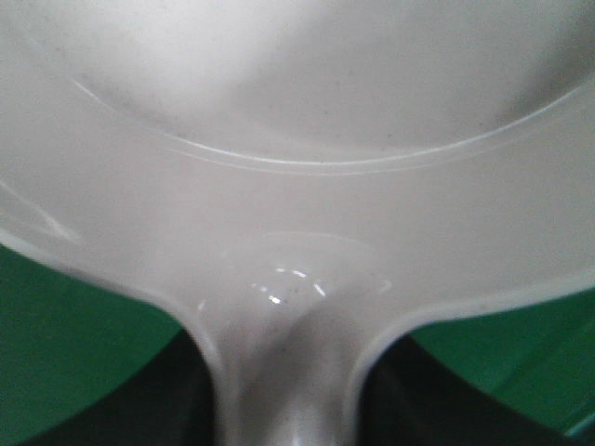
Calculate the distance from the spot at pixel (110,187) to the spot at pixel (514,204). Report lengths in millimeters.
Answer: 95 mm
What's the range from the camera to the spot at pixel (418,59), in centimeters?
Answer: 11.4 cm
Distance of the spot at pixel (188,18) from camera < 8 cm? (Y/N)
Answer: N
